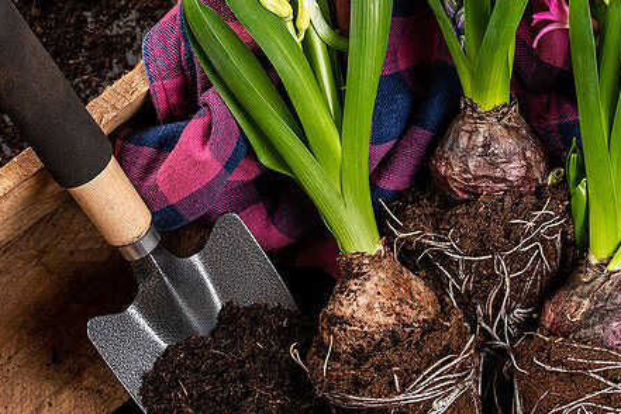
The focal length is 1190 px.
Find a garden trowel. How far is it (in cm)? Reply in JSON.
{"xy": [86, 165], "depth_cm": 56.1}
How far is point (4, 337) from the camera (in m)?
0.643
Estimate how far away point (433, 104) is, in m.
0.628
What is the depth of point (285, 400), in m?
0.599
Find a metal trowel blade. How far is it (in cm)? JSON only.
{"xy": [186, 300], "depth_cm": 61.7}
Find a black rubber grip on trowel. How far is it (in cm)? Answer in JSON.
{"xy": [30, 88], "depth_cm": 53.6}
